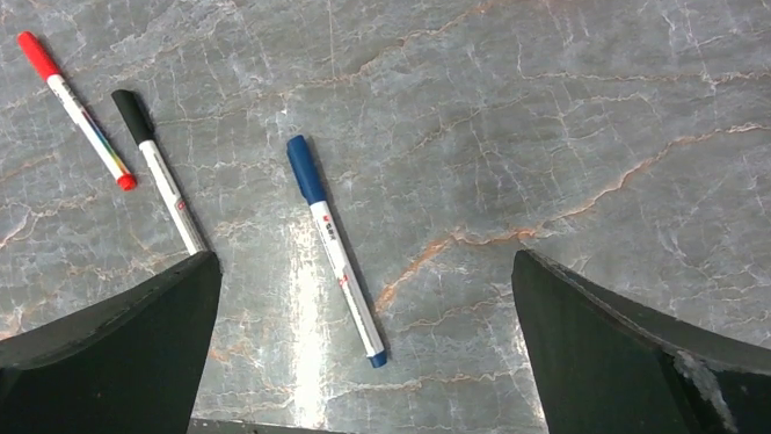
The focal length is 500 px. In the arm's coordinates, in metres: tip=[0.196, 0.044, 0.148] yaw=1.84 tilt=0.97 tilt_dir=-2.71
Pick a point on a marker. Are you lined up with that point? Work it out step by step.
Marker: pixel (299, 157)
Going straight down, the gripper lands at: (428, 247)
Offset right in the image: about -0.073 m
Offset up in the image: about 0.053 m
Image right, in the arm's axes = (cos(yaw), sin(yaw)) = (cos(1.84), sin(1.84)) = (-0.266, 0.964)
Image up, in the arm's axes = (-sin(yaw), cos(yaw)) = (-0.964, -0.266)
Move = offset right * image right + offset up * image up = -0.073 * (-0.266, 0.964) + 0.053 * (-0.964, -0.266) = (-0.032, -0.084) m
New position = tip + move = (0.196, 0.044) + (-0.032, -0.084) = (0.164, -0.040) m
Distance to move = sqrt((-0.032)^2 + (-0.084)^2) = 0.090 m
Lined up (within 0.02 m)? 0.090 >= 0.02, so no
